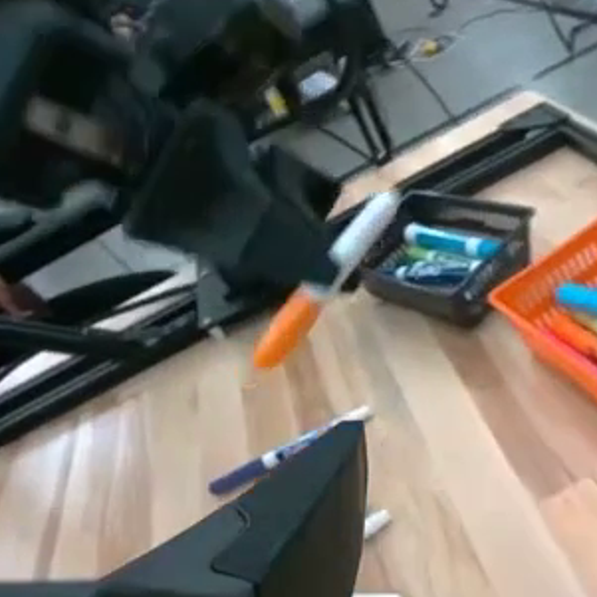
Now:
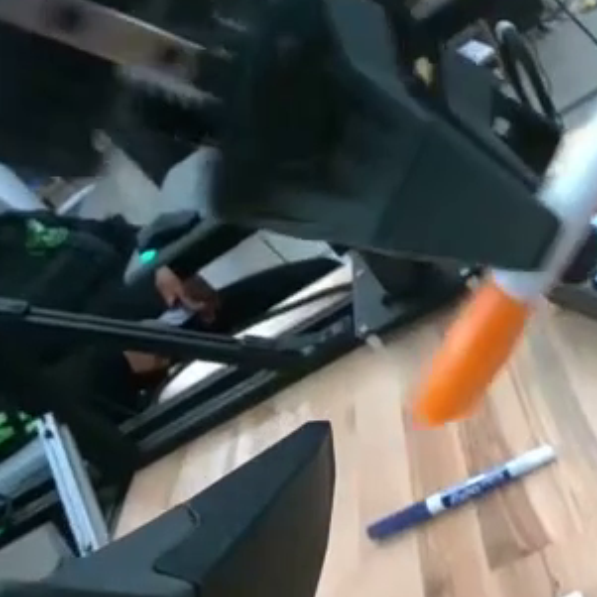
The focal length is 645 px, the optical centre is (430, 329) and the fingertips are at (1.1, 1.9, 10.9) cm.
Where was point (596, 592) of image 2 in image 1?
[400, 509]
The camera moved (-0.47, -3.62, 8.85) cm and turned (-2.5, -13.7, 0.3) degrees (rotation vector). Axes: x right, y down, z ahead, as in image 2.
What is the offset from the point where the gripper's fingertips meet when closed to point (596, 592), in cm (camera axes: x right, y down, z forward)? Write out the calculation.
Match in image 1: (400, 509)
Lens distortion: small
Without the rotation = (400, 509) rotated by (2.5, 13.7, -0.3) degrees = (556, 482)
Shift in y = 482 - 592 = -110 px
Pixels from centre = 482 - 329 = 153 px
Depth = (focal length · move down - pixels from centre · move ahead) / shift = (645 · (-3.62) - 153 · 8.85) / (-110) = (-2334.9 - 1354.05) / (-110) = -3688.95 / (-110) = 33.5 cm
Right of the camera = (x - centre x) · depth / focal length = (596 - 430) · 33.5 / 645 = 8.6 cm
Down from the camera = (y - centre y) · depth / focal length = (592 - 329) · 33.5 / 645 = 13.7 cm
Offset = (right, down, depth) - fingertips = (8.6, 13.7, 33.5) - (1.1, 1.9, 10.9) = (7.5, 11.8, 22.6) cm
Between the fingers? no
